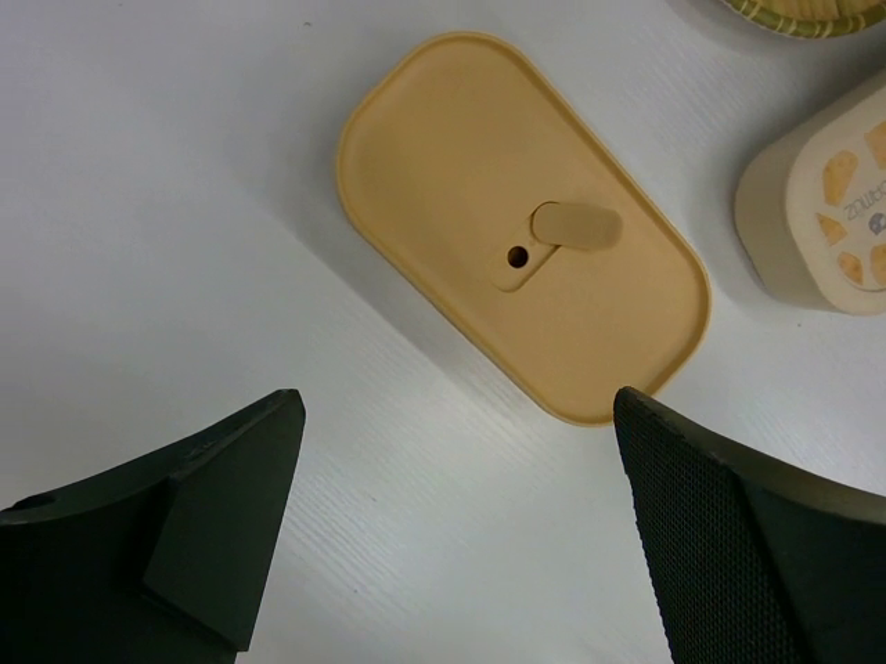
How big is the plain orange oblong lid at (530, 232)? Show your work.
True span ≈ 18.6 cm
Edges: (381, 83), (672, 374)
Apparent span = √((672 − 381)² + (374 − 83)²) = 412 px
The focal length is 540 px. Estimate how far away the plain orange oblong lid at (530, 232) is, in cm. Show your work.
Depth = focal length × true span ÷ apparent span = 540 × 18.6 ÷ 412 = 24.4 cm
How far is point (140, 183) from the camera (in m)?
0.255
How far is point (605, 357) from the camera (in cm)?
25.3
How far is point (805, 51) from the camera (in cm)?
30.2
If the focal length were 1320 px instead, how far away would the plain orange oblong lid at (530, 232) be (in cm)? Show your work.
Depth = focal length × true span ÷ apparent span = 1320 × 18.6 ÷ 412 = 59.6 cm
